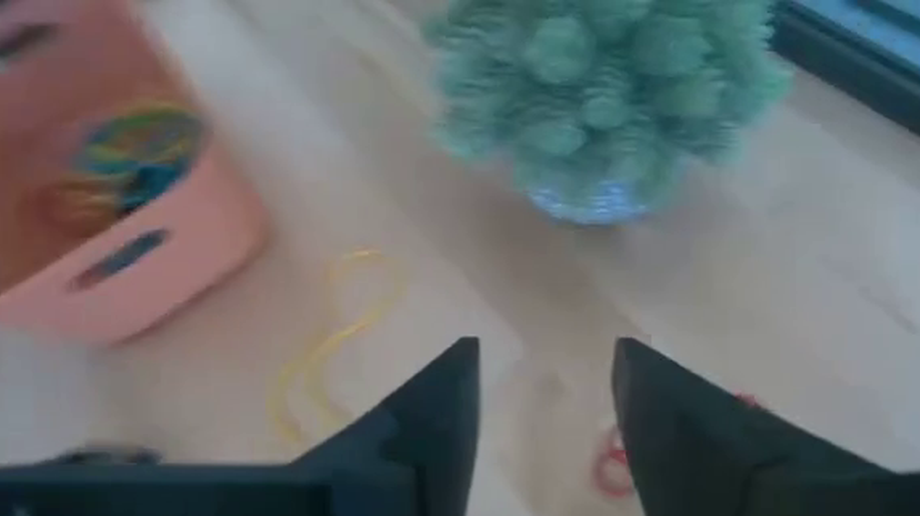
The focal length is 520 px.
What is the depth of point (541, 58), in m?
0.18
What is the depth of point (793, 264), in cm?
26.4
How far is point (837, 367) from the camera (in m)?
0.24
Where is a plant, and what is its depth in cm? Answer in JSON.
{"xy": [608, 89], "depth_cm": 18.2}
